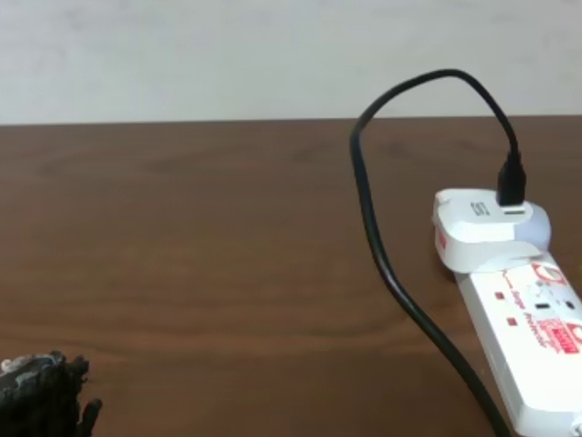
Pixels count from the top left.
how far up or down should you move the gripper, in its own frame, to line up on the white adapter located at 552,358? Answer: 12.3 cm down
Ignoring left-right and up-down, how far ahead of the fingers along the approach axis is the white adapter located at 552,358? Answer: approx. 15.7 cm
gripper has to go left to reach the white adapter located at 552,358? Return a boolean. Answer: false
